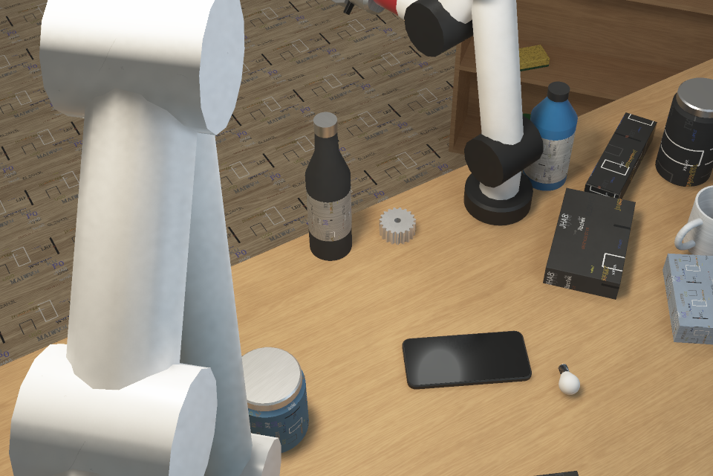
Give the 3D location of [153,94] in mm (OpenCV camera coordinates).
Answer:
(-124, -87, 620)

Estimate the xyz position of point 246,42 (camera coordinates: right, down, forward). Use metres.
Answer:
(-0.355, -0.632, 3.284)

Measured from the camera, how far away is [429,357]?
4.227 ft

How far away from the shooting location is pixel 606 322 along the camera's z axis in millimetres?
1334

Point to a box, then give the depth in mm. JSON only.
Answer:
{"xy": [590, 243], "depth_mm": 1384}

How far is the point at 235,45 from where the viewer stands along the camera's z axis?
0.671 m

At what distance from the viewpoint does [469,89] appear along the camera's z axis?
2.931m

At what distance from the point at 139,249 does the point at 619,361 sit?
0.829 m

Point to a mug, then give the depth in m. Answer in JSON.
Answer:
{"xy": [698, 226], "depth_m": 1.379}

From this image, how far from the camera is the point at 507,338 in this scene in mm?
1307

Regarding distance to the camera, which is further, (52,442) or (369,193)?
(369,193)

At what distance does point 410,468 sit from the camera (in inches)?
46.81

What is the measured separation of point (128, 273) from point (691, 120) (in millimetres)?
1016

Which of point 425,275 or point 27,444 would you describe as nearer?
point 27,444

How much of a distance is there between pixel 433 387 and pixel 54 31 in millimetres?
769

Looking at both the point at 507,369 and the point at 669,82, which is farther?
the point at 669,82

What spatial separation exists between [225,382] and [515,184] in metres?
0.695

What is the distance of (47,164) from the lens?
289.7cm

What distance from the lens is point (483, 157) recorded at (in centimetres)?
138.7
